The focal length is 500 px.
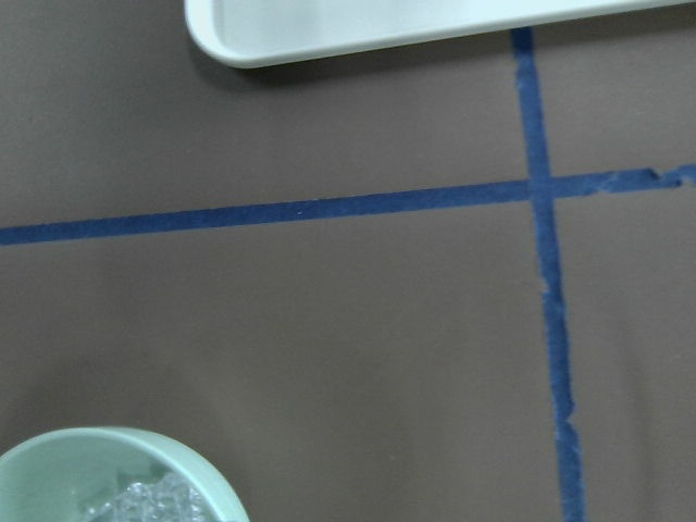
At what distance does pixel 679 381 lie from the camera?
216 mm

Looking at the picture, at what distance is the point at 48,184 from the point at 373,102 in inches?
7.22

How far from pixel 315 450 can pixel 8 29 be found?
29.3cm

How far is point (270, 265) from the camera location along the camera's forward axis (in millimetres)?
251

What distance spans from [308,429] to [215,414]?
4.7cm

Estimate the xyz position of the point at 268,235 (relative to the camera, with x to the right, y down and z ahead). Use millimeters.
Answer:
(-41, -12, 253)

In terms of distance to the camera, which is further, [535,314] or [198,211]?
[198,211]

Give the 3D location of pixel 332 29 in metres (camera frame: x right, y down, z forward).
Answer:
(-0.009, -0.115, 0.253)

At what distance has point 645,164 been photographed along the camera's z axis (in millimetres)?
225

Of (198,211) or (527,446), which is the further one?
(198,211)

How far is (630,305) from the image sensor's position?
0.22 m

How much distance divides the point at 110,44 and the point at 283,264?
0.16m

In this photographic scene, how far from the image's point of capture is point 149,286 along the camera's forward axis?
0.26 metres

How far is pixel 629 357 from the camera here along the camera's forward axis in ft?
0.72

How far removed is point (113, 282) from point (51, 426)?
0.272 feet

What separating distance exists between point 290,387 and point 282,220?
0.08 metres

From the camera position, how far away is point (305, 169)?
0.827 ft

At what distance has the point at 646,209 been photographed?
22.3 cm

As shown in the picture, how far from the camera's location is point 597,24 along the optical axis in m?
0.23

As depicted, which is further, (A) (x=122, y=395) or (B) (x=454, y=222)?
(A) (x=122, y=395)

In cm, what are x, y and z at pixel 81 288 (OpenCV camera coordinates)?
(-14.3, 1.6, 26.8)
